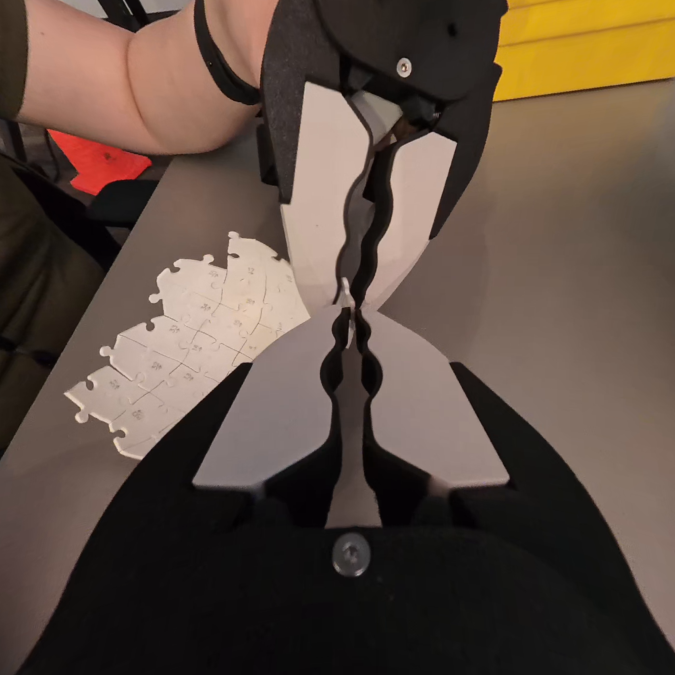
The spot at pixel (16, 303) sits 13.6 inches from the camera.
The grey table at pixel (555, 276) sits 8.7 inches from the camera.
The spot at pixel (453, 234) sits 10.0 inches from the camera.
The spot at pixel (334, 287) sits 5.5 inches from the camera.
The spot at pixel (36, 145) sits 71.9 inches from the camera.
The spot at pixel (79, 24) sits 11.5 inches from the camera.
